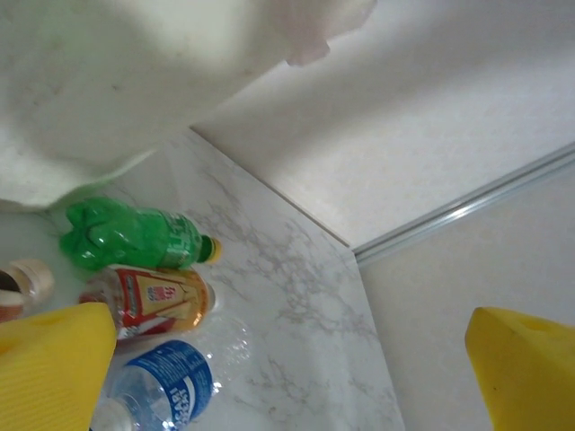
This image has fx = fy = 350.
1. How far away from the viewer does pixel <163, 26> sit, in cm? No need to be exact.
16
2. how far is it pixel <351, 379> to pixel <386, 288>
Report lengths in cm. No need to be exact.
34
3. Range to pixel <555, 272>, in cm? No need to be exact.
69
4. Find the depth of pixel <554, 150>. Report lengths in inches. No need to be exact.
29
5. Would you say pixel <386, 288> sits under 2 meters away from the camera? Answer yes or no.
yes
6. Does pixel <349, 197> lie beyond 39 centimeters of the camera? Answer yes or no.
yes
